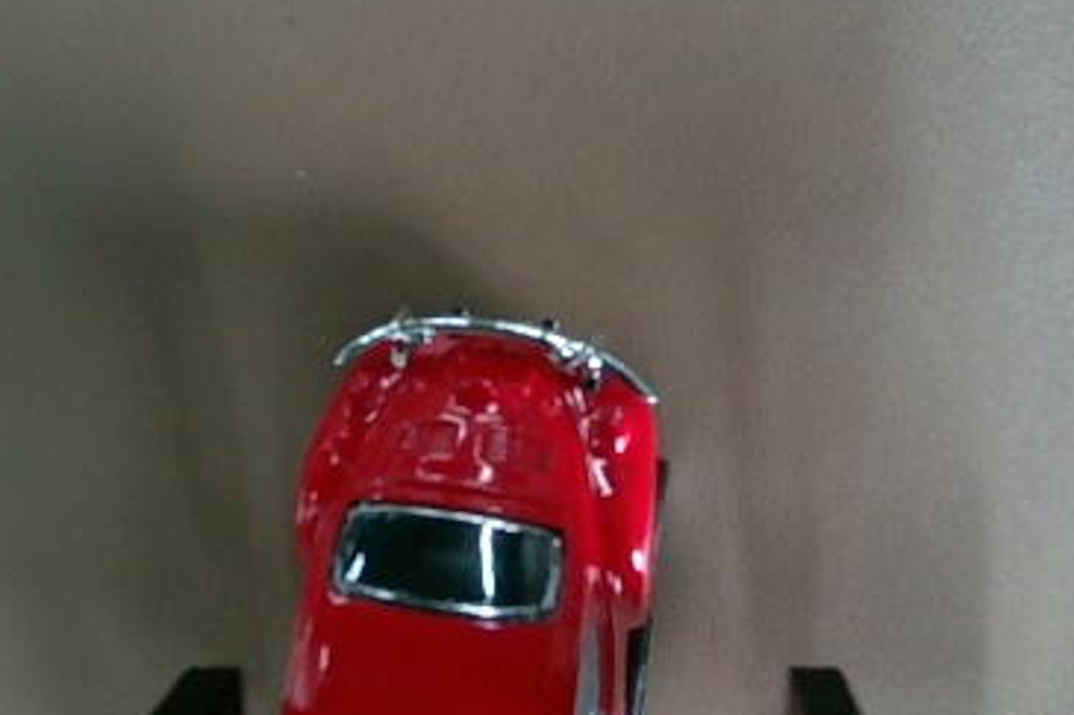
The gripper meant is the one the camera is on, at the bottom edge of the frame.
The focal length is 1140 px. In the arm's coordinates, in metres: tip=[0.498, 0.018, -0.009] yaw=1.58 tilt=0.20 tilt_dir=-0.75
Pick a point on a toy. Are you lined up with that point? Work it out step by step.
Toy: pixel (460, 678)
Spot straight below the gripper: (514, 708)
Error right in the picture ~ 0.003 m
Error up in the picture ~ 0.029 m
Picture right, in the arm's axes = (cos(yaw), sin(yaw)) = (cos(1.58), sin(1.58)) = (-0.009, 1.000)
Picture up, in the arm's axes = (-sin(yaw), cos(yaw)) = (-1.000, -0.009)
Move = error right * picture right + error up * picture up = 0.003 * (-0.009, 1.000) + 0.029 * (-1.000, -0.009) = (-0.029, 0.003) m
New position = tip + move = (0.498, 0.018) + (-0.029, 0.003) = (0.469, 0.021) m
Distance to move = sqrt((-0.029)**2 + 0.003**2) = 0.029 m
Lined up (within 0.02 m)? 0.029 >= 0.02, so no
